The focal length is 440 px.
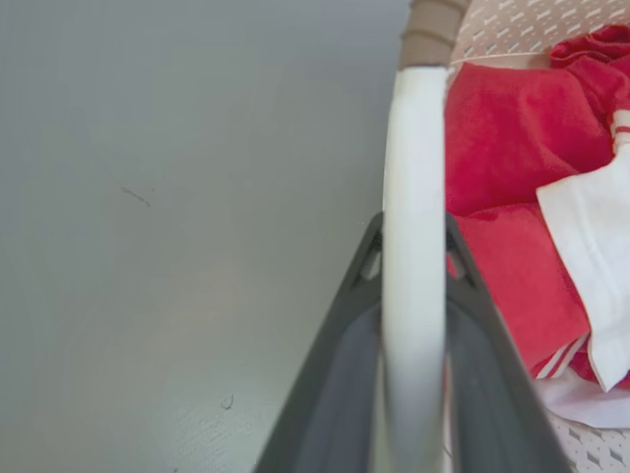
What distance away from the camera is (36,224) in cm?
25.1

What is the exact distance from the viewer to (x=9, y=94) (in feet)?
0.830

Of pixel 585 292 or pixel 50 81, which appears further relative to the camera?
pixel 50 81

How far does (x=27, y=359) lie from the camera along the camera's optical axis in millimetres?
253

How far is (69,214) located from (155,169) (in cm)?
5.0

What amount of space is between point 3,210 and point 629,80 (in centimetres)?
31.0

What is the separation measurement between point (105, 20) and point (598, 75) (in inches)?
10.00

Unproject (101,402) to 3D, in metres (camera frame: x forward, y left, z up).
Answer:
(0.255, 0.111, -0.087)

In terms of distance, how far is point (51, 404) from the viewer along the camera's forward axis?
10.05 inches

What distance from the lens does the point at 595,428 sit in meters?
0.188

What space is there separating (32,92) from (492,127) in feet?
0.794

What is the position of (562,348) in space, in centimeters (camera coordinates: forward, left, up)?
(16.7, -10.2, -4.7)

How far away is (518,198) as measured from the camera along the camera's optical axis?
0.166 m

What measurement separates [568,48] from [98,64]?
9.64 inches

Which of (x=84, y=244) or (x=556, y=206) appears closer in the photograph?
(x=556, y=206)

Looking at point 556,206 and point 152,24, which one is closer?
point 556,206

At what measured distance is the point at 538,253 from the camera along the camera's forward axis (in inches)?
6.09

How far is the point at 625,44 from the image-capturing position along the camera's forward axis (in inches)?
6.31

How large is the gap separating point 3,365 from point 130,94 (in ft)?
0.510

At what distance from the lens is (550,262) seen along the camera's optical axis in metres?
0.155

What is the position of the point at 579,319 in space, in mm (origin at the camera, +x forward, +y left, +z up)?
(156, -102, -33)
